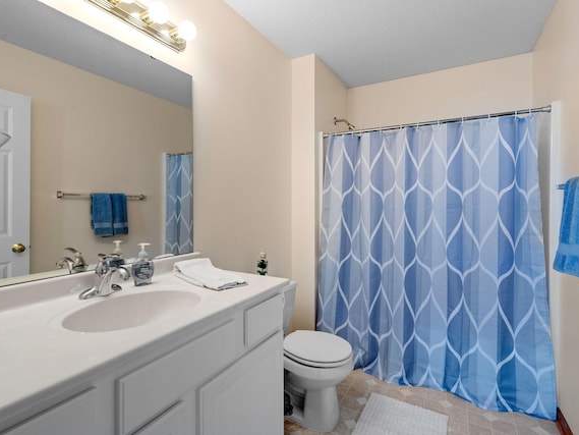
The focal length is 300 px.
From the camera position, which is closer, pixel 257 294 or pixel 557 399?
pixel 257 294

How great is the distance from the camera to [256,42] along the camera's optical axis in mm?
2002

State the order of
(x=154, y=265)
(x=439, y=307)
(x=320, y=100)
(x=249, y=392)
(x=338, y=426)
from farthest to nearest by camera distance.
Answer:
(x=320, y=100) > (x=439, y=307) > (x=338, y=426) > (x=154, y=265) > (x=249, y=392)

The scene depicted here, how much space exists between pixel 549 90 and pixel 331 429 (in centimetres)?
241

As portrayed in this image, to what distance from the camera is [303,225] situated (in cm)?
240

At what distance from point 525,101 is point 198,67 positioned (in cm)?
244

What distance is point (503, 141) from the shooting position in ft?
6.16

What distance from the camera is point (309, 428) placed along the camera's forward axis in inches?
64.2

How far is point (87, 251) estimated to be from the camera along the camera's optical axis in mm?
1131

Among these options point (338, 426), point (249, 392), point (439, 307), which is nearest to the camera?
point (249, 392)

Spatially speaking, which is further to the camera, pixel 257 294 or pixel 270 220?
pixel 270 220

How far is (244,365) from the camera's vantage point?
104cm

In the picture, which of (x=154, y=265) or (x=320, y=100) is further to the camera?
(x=320, y=100)

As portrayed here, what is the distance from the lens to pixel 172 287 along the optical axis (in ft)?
3.84

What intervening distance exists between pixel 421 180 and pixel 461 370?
127 centimetres

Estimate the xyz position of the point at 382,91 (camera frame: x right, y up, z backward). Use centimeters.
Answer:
(87, 119, -285)

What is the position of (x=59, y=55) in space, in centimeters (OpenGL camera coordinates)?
(-81, 57, -104)

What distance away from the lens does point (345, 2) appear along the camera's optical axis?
175cm

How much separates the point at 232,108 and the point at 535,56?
2236 mm

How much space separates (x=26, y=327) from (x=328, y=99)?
2.42m

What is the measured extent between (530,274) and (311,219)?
4.63 feet

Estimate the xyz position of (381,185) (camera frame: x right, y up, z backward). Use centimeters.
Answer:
(68, 23, -223)

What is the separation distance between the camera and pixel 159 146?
1401 mm
